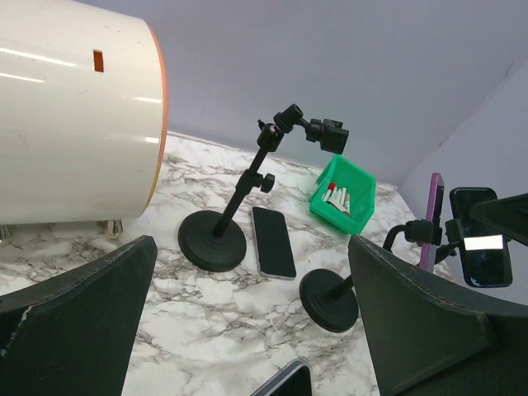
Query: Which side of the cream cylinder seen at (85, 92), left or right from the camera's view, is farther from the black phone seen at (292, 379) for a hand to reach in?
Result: Left.
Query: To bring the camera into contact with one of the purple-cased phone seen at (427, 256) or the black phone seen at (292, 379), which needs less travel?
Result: The black phone.
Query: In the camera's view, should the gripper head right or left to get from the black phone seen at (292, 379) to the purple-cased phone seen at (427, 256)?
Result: Right.
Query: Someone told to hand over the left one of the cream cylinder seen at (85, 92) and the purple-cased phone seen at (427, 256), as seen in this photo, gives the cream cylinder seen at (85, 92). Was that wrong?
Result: No.
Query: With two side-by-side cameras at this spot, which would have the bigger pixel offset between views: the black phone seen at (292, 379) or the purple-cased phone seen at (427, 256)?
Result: The black phone.
